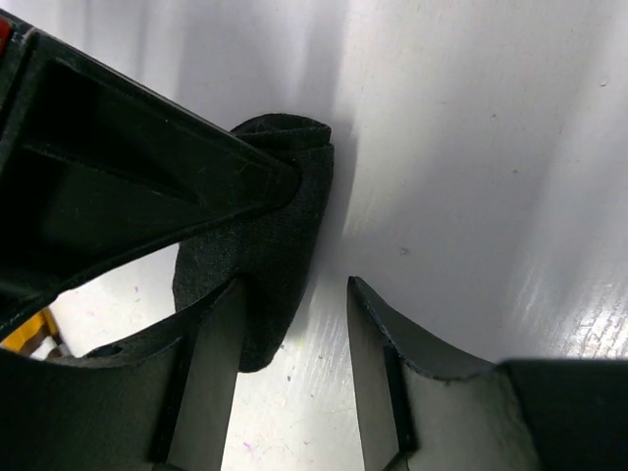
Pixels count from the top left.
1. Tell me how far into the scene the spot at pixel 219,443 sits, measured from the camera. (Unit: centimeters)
Looks like 10.9 cm.
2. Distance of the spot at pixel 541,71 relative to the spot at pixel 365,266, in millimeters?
That's roughly 85 mm.
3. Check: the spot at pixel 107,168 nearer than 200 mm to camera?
yes
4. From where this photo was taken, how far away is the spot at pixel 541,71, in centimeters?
The spot at pixel 541,71 sits about 11.3 cm away.
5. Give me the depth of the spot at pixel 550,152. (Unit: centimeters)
11.4 cm or so.
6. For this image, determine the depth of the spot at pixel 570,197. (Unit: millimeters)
Roughly 113 mm from the viewpoint.
